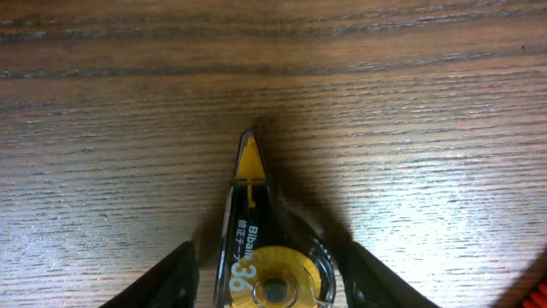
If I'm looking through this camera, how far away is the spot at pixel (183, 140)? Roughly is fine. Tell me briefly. 0.09 m or so.
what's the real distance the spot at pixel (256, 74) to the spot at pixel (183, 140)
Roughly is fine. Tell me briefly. ~0.03 m
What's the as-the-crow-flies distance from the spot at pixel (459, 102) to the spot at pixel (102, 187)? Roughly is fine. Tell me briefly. Approximately 0.12 m.
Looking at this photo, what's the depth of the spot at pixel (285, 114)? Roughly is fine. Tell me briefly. About 0.08 m from the camera.
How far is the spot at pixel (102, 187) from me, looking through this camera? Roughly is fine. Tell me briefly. About 0.09 m.
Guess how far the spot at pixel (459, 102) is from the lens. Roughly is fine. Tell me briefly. Close to 0.08 m.
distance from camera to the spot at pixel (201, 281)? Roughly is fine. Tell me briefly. 0.10 m or so.
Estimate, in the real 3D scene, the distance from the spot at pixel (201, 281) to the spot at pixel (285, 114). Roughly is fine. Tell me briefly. Roughly 0.07 m.
